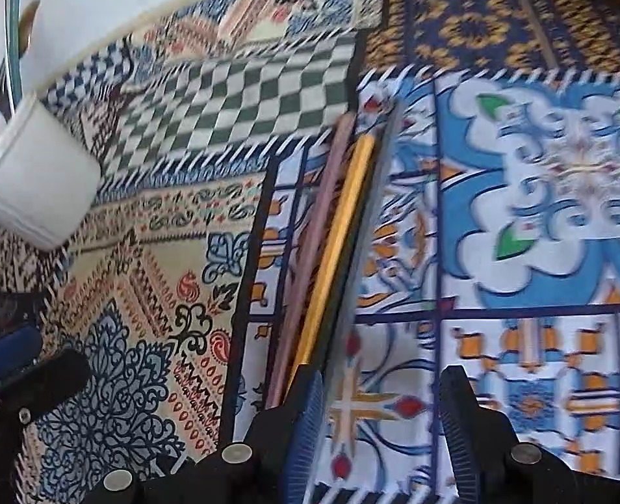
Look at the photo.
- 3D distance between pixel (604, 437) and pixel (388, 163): 145 millimeters
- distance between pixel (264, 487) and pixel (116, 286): 177 millimeters
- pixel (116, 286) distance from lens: 212 millimeters
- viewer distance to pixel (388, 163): 180 millimeters
